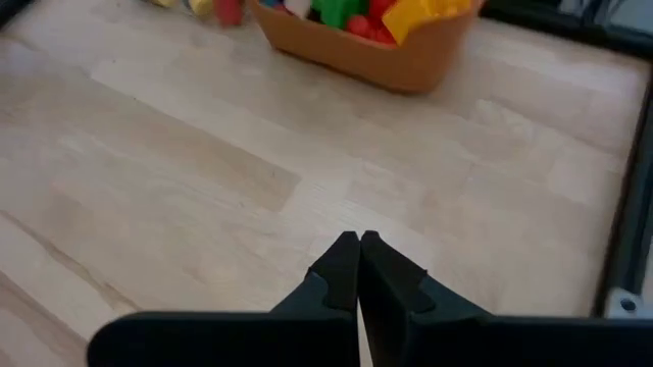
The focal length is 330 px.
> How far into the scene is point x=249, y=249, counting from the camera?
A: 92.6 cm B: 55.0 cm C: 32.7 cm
C
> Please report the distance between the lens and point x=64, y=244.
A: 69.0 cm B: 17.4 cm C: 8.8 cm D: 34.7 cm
D
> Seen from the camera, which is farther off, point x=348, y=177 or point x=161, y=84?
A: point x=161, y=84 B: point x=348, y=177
A
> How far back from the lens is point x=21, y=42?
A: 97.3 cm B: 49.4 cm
B
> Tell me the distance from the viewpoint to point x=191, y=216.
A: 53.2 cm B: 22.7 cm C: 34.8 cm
C
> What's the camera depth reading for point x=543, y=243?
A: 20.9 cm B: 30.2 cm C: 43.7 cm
B
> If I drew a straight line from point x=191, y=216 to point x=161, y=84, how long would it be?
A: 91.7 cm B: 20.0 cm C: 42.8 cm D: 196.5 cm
B
